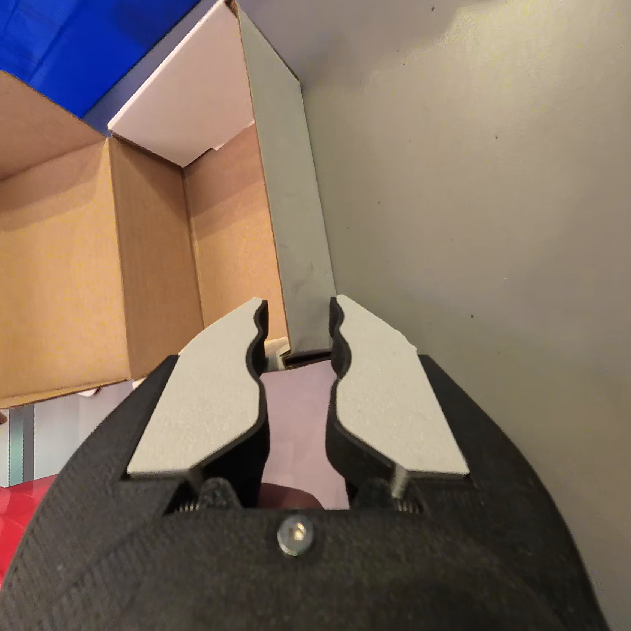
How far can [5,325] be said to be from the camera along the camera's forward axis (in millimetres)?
179

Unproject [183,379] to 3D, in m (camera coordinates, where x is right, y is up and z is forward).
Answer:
(-0.037, -0.018, 0.081)

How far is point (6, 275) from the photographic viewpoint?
0.182m

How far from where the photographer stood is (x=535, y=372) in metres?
0.114

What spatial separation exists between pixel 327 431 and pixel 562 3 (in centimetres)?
16.6

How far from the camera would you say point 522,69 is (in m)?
0.120

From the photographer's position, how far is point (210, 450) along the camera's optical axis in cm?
6.4

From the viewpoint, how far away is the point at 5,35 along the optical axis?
222 millimetres

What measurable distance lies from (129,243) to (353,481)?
0.575ft

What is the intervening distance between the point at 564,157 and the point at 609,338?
2.51 inches

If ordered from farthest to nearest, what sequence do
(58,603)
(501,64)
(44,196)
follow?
(44,196), (501,64), (58,603)

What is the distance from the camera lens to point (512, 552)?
0.167 ft

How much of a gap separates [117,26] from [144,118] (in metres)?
0.136

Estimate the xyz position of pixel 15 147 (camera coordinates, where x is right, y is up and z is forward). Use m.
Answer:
(-0.176, 0.097, 0.169)

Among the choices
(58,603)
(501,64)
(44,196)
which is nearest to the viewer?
(58,603)

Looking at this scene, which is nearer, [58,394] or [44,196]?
[58,394]

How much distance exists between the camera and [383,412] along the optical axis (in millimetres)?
75

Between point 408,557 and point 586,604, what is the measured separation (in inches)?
1.04

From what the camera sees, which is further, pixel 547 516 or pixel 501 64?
pixel 501 64

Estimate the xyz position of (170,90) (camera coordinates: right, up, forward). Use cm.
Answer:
(-7.7, 11.7, 15.7)

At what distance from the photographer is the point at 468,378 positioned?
0.410 ft

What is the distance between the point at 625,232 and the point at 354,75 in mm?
133
